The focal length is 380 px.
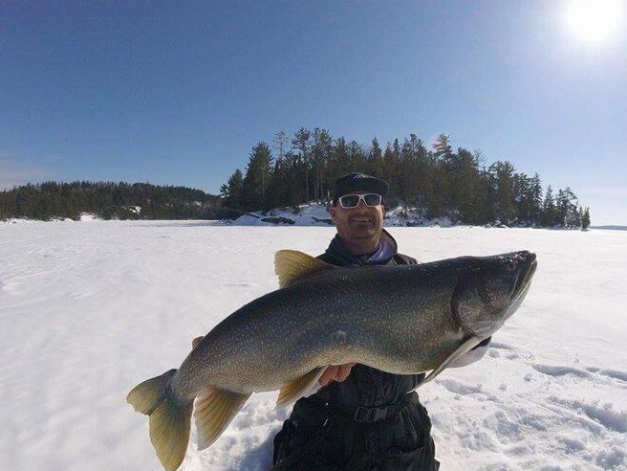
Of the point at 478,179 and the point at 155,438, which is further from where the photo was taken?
the point at 478,179

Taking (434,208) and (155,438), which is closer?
(155,438)

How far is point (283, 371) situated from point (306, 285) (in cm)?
47

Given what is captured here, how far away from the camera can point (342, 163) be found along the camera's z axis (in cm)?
5497

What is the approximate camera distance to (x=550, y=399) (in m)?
3.51

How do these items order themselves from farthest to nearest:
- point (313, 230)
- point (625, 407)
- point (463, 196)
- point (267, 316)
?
point (463, 196) > point (313, 230) > point (625, 407) > point (267, 316)

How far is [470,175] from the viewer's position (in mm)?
53365

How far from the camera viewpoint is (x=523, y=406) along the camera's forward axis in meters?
3.39

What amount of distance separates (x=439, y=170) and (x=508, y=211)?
41.0 ft

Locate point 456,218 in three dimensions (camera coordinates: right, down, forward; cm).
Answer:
(2041, -238, 5385)

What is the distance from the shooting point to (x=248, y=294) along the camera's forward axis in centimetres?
818

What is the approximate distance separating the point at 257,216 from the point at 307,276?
160 ft

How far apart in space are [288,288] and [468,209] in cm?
5544

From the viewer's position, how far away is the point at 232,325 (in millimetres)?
2024

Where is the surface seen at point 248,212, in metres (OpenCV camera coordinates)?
(-9.92, -3.59, 58.92)

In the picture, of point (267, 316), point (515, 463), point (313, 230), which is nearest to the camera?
point (267, 316)

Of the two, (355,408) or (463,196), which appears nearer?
(355,408)

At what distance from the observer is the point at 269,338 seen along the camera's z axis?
1.98 meters

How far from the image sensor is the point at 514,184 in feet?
199

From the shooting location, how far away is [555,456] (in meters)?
2.76

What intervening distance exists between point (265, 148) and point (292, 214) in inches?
570

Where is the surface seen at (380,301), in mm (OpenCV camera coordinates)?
(361, 350, 2012)

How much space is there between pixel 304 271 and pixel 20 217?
3925 inches
